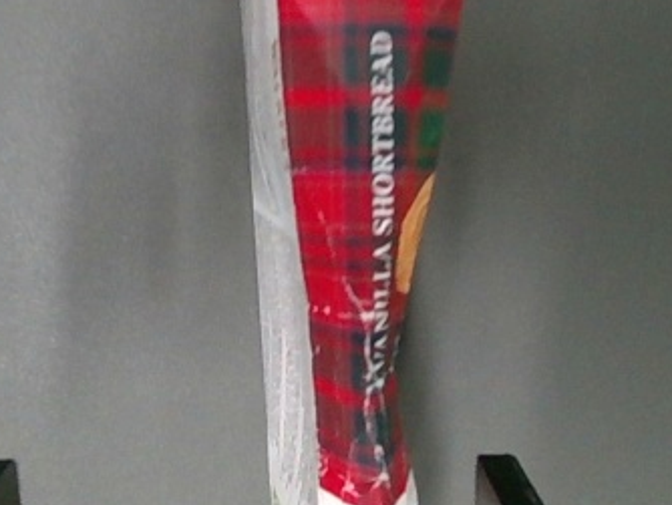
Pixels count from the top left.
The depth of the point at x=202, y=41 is 246 millimeters.
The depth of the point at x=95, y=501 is 268 millimeters.
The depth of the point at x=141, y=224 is 253 millimeters.
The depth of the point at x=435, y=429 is 294 millimeters.
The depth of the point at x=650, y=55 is 285 millimeters.
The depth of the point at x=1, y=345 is 250 millimeters.
